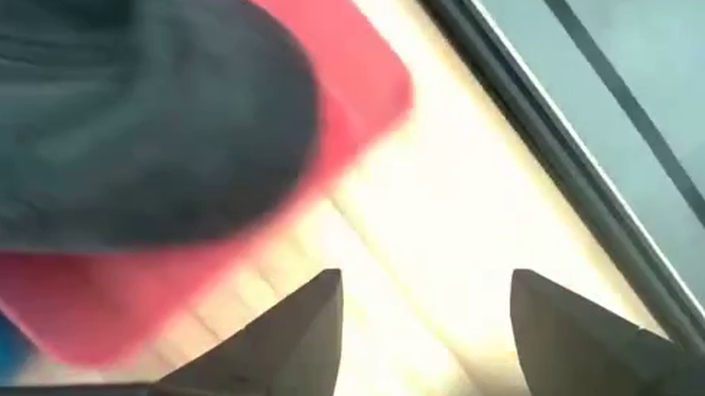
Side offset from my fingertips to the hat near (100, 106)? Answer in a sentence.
Relative to the jaws, the side-to-side position of the hat near (100, 106) is 11.8 cm left.
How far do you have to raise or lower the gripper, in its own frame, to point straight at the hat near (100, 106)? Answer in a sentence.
The up/down move of the end effector in its own frame that lines it up with the hat near (100, 106) is 3.1 cm up.
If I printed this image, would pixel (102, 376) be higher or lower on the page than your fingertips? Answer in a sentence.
Pixel (102, 376) is lower in the image.
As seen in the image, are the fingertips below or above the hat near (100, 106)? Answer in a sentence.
The fingertips appear below the hat near (100, 106) in the image.
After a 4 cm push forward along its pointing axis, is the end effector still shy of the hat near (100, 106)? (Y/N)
Y
